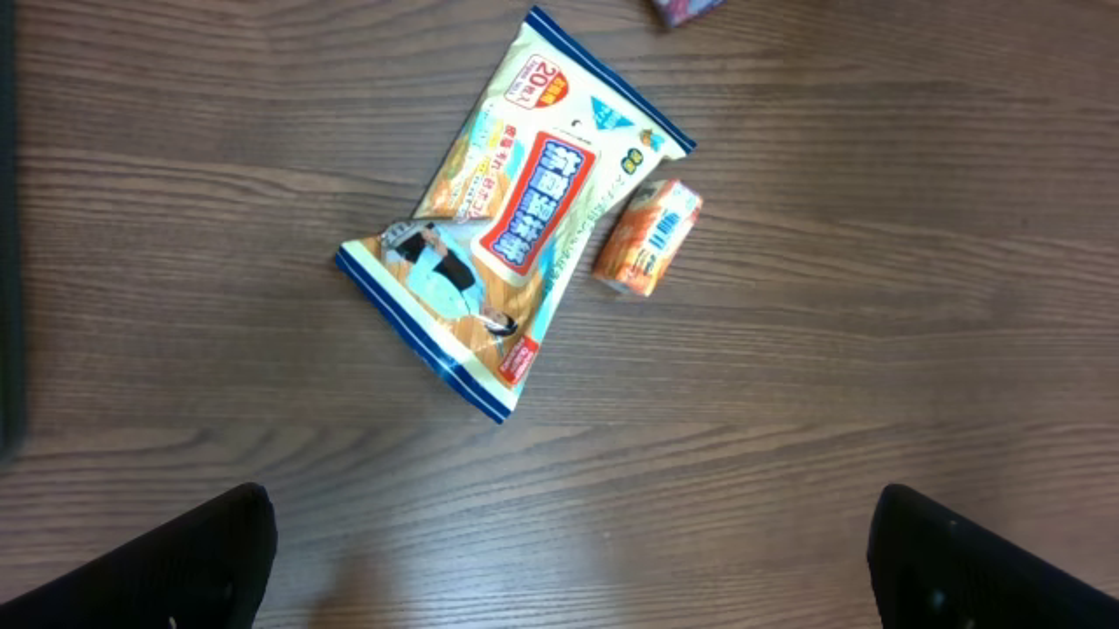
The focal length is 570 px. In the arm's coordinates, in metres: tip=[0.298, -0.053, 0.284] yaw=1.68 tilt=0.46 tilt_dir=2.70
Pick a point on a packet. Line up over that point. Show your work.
Packet: pixel (661, 210)
Going straight down, the gripper lands at: (454, 347)
Gap right in the image ≈ 0.129 m
Gap up in the image ≈ 0.083 m
Image right, in the arm's axes = (cos(yaw), sin(yaw)) = (cos(1.68), sin(1.68)) = (-0.109, 0.994)
Image up, in the arm's axes = (-sin(yaw), cos(yaw)) = (-0.994, -0.109)
Move = gap right × image right + gap up × image up = 0.129 × (-0.109, 0.994) + 0.083 × (-0.994, -0.109) = (-0.097, 0.119) m
New position = tip + move = (0.298, -0.053) + (-0.097, 0.119) = (0.201, 0.066) m
Distance to move = √((-0.097)² + 0.119²) = 0.154 m
Already lined up (within 0.02 m)? 0.154 ≥ 0.02, so no
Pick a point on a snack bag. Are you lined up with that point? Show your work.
Snack bag: pixel (565, 138)
Going straight down, the gripper lands at: (454, 347)
Gap right in the image ≈ 0.070 m
Gap up in the image ≈ 0.127 m
Image right, in the arm's axes = (cos(yaw), sin(yaw)) = (cos(1.68), sin(1.68)) = (-0.109, 0.994)
Image up, in the arm's axes = (-sin(yaw), cos(yaw)) = (-0.994, -0.109)
Move = gap right × image right + gap up × image up = 0.070 × (-0.109, 0.994) + 0.127 × (-0.994, -0.109) = (-0.134, 0.056) m
New position = tip + move = (0.298, -0.053) + (-0.134, 0.056) = (0.164, 0.003) m
Distance to move = √((-0.134)² + 0.056²) = 0.145 m
Lined up (within 0.02 m)? 0.145 ≥ 0.02, so no
